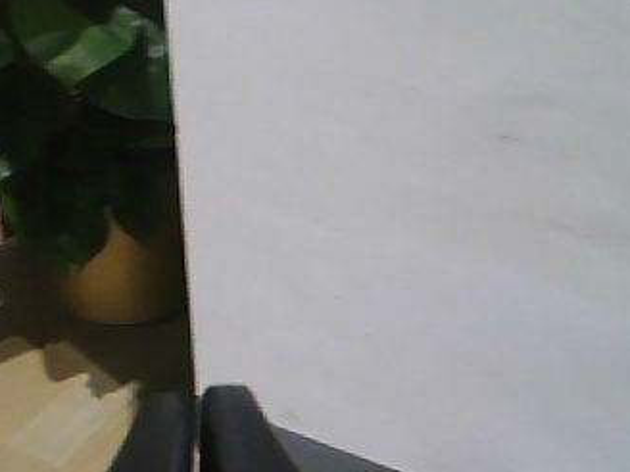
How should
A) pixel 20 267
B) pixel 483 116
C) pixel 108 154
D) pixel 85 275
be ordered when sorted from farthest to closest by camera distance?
pixel 20 267 → pixel 85 275 → pixel 108 154 → pixel 483 116

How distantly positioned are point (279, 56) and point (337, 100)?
0.089m

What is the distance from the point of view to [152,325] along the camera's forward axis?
73.29 inches

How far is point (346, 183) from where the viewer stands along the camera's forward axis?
1187 mm

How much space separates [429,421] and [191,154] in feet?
1.548

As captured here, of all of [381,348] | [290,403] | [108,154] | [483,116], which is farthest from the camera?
[108,154]

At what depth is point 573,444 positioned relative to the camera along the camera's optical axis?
1200 millimetres

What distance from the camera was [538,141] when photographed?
1054 mm

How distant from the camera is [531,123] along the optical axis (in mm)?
1048

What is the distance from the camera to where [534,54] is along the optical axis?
101.4 centimetres

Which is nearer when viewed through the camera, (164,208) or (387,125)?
(387,125)

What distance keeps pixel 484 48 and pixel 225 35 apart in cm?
32.2

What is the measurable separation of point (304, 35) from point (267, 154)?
17.2 cm

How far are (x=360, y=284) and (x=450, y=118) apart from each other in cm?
26.7

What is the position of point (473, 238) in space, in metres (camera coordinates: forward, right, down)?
(1.140, 0.181, 0.003)

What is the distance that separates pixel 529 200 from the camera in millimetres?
1088

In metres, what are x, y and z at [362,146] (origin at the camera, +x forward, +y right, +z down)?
(1.155, 0.055, -0.107)

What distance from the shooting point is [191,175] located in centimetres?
130.1

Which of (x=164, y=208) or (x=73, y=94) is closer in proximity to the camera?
(x=73, y=94)

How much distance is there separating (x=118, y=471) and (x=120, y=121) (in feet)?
4.992

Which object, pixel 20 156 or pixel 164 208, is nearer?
pixel 20 156

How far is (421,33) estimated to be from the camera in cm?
105.8

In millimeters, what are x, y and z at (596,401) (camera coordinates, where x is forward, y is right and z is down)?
(1160, 318, 190)
